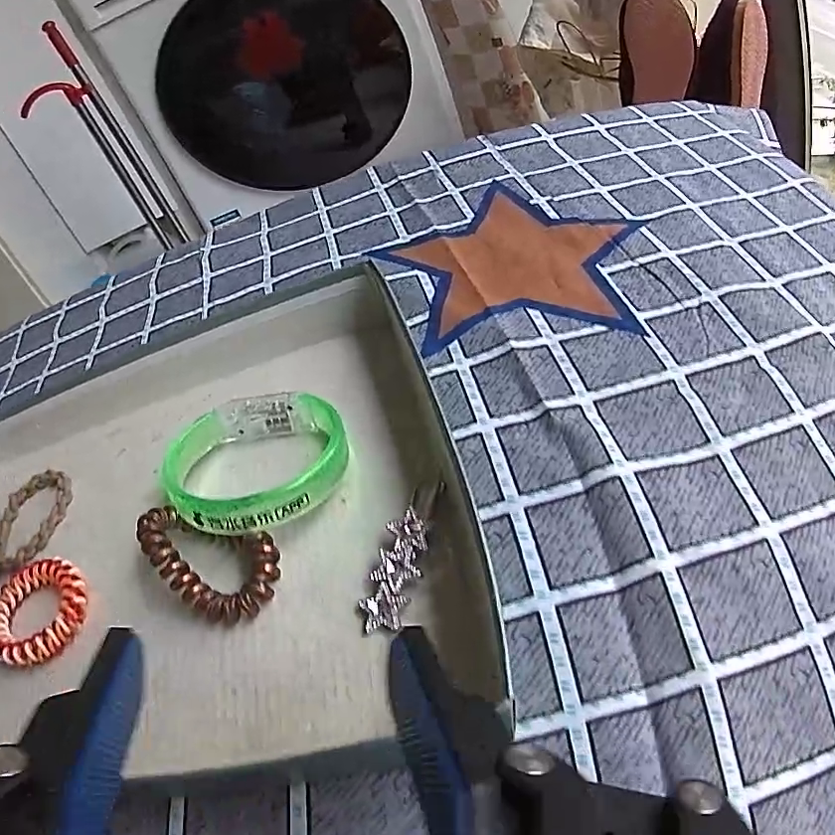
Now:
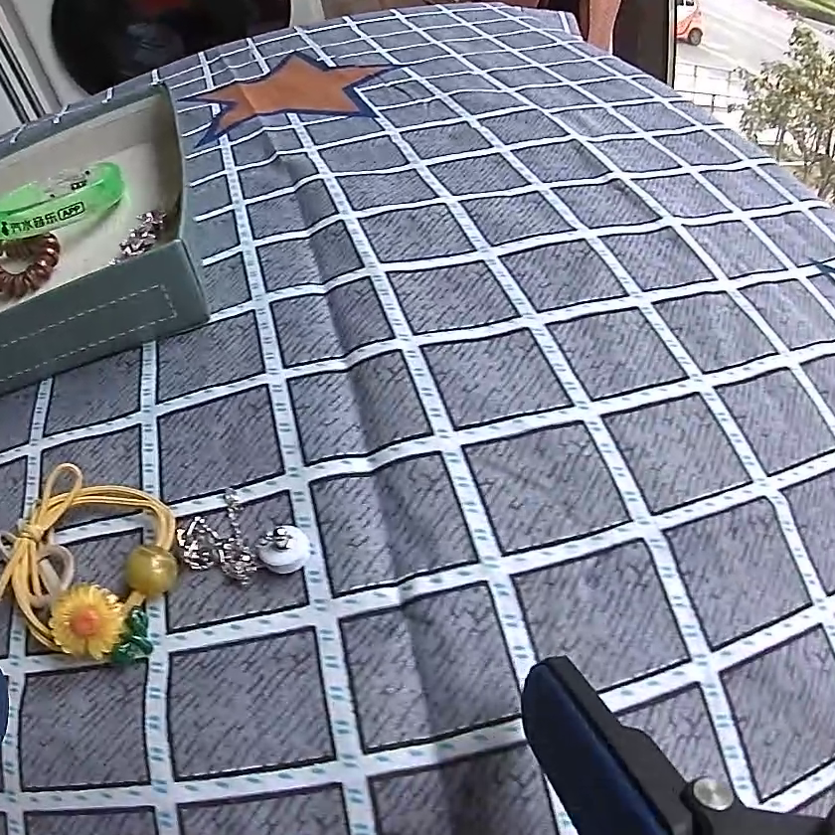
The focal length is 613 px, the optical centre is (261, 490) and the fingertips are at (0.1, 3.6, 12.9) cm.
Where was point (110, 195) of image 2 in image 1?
[337, 471]
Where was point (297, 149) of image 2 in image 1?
[568, 398]
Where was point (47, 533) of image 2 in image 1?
out of view
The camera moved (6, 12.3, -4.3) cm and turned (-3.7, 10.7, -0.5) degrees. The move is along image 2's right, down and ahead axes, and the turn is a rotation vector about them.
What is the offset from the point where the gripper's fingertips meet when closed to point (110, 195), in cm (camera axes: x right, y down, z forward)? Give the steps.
In image 1: (337, 471)
Lens distortion: too large to triangulate
Depth by eye ≈ 26.8 cm
Right of the camera ≈ -7.4 cm
Down from the camera ≈ -14.4 cm
Offset = (right, down, depth) - fingertips = (-7.4, -14.4, 26.8) - (0.1, 3.6, 12.9) = (-7.5, -18.0, 13.9) cm
Between the fingers? no
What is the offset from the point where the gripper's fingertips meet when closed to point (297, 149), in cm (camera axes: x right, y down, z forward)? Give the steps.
In image 1: (568, 398)
Lens distortion: too large to triangulate
Depth by eye ≈ 27.6 cm
Right of the camera ≈ 1.8 cm
Down from the camera ≈ -17.3 cm
Offset = (right, down, depth) - fingertips = (1.8, -17.3, 27.6) - (0.1, 3.6, 12.9) = (1.7, -20.9, 14.7) cm
Between the fingers? no
